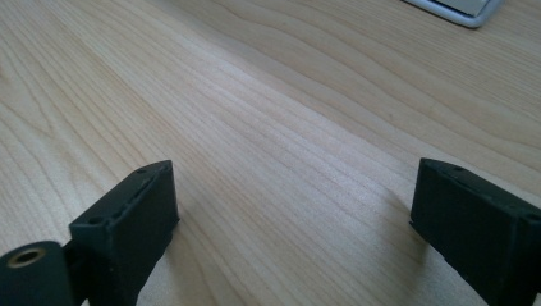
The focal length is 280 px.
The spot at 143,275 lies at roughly 6.6 centimetres from the camera.
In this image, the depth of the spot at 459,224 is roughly 6.8 centimetres.
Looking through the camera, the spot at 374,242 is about 9.5 centimetres away.
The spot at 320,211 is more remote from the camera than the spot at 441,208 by 2.6 centimetres.
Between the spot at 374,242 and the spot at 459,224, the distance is 3.2 centimetres.
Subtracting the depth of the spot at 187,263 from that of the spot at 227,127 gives 2.5 centimetres.
